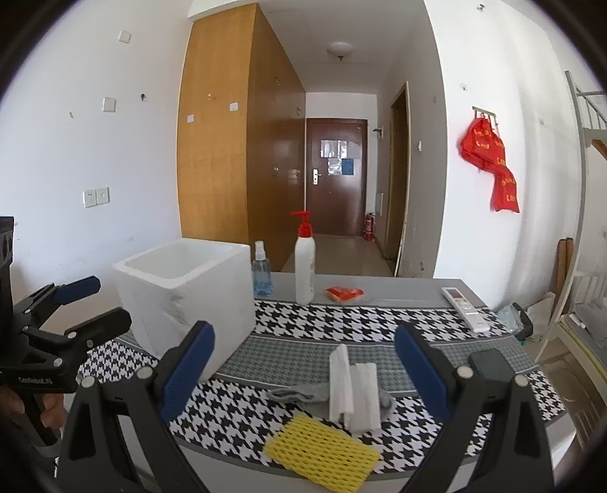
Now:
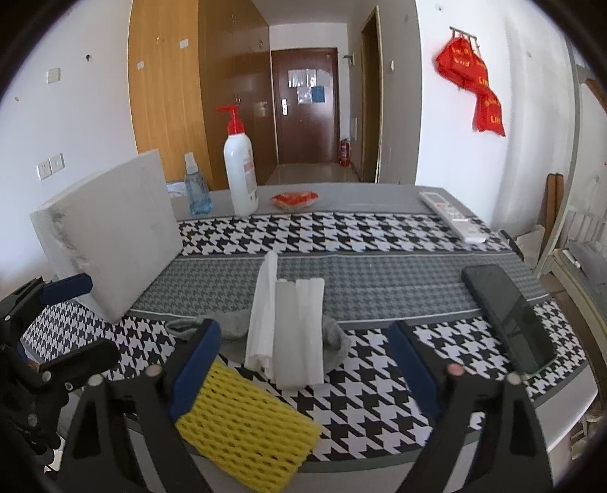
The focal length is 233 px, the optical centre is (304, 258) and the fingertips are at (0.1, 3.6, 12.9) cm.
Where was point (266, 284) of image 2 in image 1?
[342, 367]
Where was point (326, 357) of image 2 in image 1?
[381, 413]
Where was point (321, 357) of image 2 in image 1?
[379, 414]
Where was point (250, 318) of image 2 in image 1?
[329, 389]
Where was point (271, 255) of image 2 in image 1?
[342, 347]
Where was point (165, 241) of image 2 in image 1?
[246, 321]
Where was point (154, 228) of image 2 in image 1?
[241, 311]
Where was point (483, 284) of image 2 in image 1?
[484, 365]
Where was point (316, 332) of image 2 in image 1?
[374, 398]
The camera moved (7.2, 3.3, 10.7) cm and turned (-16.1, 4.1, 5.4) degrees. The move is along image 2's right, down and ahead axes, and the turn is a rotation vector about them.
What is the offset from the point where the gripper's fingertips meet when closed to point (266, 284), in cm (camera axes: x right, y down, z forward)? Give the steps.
Same point in image 1: (342, 367)
Lens distortion: too large to triangulate
Estimated depth ~ 20.4 cm
Right of the camera = (x - centre x) * depth / focal length = (266 - 304) * 20.4 / 233 = -3.3 cm
Down from the camera = (y - centre y) * depth / focal length = (284 - 258) * 20.4 / 233 = 2.3 cm
Offset = (right, down, depth) - fingertips = (-3.3, 2.3, 20.4) - (0.1, 3.6, 12.9) = (-3.4, -1.3, 7.5) cm
Between the fingers? no
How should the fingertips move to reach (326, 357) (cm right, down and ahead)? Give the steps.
Same point in image 1: (381, 413)
Lens distortion: too large to triangulate
Estimated depth ~ 16.6 cm
Right of the camera ~ 1.7 cm
Down from the camera ~ 7.6 cm
Offset = (right, down, depth) - fingertips = (1.7, 7.6, 16.6) - (0.1, 3.6, 12.9) = (1.6, 4.0, 3.7) cm
Between the fingers? no
